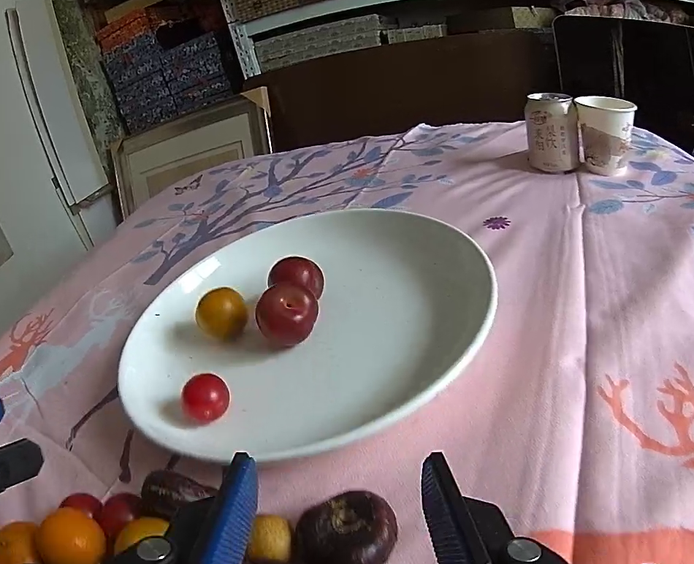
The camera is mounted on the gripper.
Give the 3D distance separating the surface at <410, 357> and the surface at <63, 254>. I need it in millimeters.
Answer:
1518
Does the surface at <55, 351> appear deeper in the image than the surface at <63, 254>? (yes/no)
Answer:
No.
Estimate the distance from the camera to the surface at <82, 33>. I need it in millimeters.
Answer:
1331
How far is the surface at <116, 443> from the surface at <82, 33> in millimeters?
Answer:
1762
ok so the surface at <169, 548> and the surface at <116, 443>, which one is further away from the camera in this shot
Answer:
surface at <116, 443>
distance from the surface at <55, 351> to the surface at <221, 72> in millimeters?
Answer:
1302
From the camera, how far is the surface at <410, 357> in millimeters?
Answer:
263
